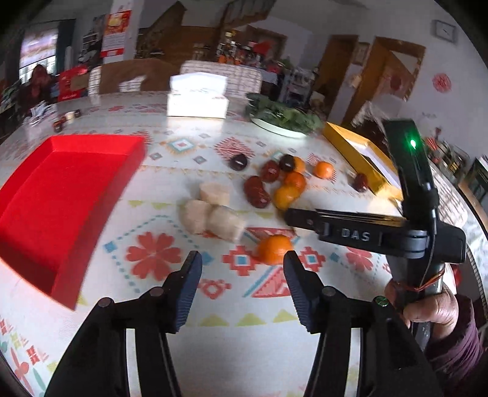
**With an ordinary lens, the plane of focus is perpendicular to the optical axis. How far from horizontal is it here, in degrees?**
49 deg

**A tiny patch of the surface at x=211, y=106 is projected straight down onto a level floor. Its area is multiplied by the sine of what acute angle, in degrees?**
2 deg

